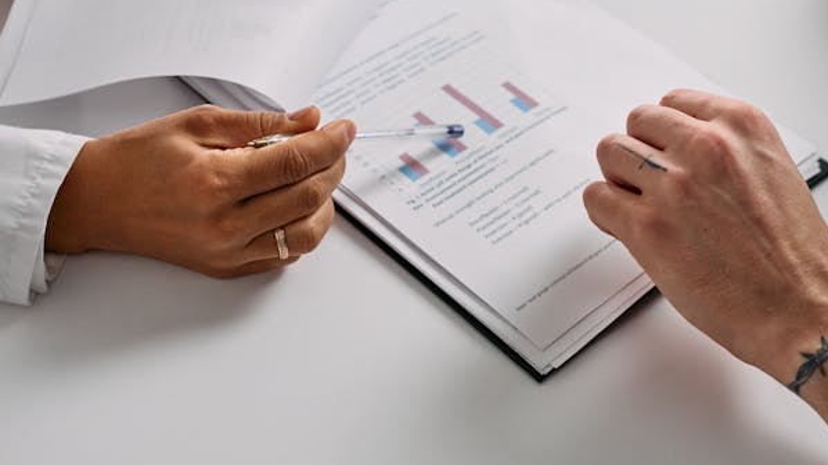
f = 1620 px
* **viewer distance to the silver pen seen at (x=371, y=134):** 924mm.
